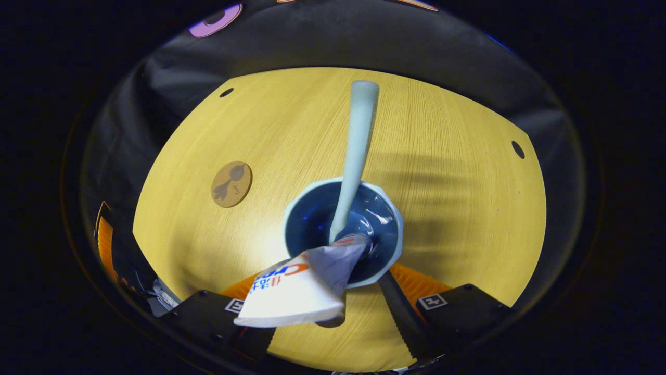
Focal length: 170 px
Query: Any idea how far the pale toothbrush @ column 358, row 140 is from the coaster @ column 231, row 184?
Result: 23.5 cm
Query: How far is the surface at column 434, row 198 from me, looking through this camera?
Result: 20.2 cm
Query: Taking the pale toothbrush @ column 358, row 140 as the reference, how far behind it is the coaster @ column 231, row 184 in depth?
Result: 15.4 cm
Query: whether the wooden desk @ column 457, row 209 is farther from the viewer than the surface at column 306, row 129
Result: nope
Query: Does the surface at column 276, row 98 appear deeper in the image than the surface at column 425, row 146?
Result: yep
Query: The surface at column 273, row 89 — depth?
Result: 33.2 cm
